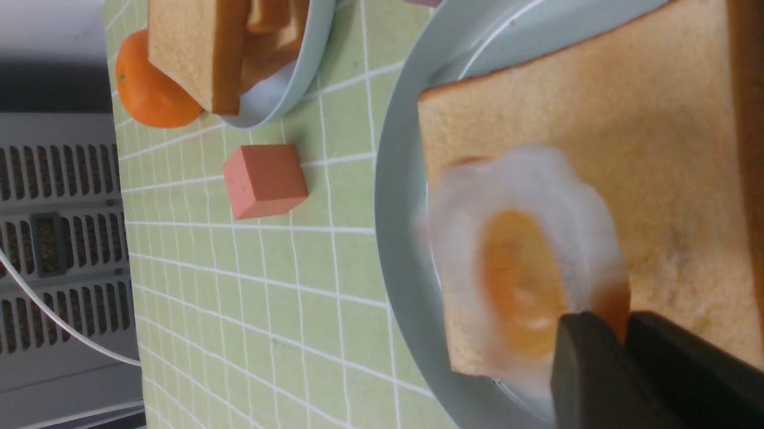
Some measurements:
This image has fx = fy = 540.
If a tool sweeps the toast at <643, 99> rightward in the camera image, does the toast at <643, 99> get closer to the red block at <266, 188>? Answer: no
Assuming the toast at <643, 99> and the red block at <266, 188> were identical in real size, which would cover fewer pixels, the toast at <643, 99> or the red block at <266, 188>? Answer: the red block
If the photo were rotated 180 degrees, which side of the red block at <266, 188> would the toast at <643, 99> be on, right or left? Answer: left
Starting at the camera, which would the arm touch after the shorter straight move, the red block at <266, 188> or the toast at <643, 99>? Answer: the toast
